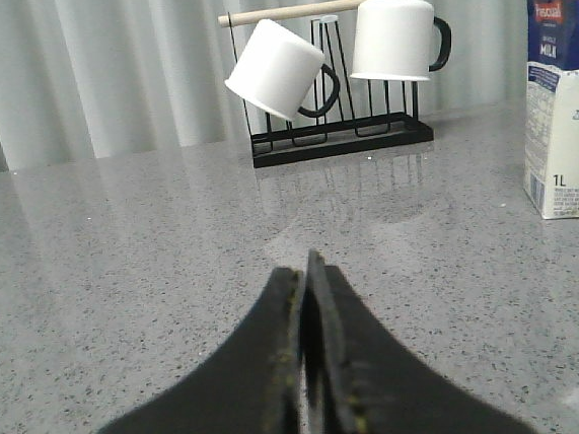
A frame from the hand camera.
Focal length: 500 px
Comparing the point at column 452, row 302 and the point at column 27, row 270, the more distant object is the point at column 27, row 270.
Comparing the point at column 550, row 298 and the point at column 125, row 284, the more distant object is the point at column 125, row 284.
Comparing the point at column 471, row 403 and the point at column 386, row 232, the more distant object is the point at column 386, row 232.
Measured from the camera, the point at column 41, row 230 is 51.5 cm away.
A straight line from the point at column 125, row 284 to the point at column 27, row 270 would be 11.0 cm long.
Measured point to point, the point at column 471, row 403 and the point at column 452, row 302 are 23.8 cm apart.
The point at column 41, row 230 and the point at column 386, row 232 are 35.0 cm apart.
